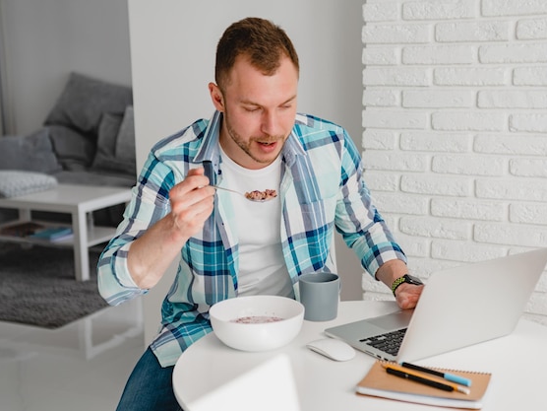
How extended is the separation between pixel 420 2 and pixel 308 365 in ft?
4.26

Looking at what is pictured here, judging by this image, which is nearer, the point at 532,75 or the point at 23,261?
the point at 532,75

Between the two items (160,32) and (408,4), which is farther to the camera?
(160,32)

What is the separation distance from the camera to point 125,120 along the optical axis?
5.14 m

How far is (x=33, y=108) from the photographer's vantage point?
5974mm

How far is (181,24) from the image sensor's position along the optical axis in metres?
2.60

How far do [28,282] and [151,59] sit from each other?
1.97 metres

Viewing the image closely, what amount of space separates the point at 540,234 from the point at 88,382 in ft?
5.78

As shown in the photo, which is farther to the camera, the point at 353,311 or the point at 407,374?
the point at 353,311

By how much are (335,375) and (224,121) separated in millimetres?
678

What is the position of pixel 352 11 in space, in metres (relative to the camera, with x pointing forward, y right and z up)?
(2.38, 0.26, 0.63)

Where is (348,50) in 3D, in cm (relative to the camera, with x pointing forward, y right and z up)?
(242, 25, 51)

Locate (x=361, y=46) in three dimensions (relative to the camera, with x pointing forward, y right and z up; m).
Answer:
(2.40, 0.29, 0.51)

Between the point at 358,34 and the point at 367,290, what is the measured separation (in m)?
0.83

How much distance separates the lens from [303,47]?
2.47 m

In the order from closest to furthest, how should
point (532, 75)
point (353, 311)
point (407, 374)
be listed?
point (407, 374) → point (353, 311) → point (532, 75)

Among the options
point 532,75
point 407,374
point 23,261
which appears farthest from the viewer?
point 23,261

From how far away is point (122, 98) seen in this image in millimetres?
5358

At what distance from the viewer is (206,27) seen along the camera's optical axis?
257cm

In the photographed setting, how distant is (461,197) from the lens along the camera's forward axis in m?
2.20

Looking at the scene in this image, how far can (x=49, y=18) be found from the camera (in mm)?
5790

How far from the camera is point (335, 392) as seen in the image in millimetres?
1134

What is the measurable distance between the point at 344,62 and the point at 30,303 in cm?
221
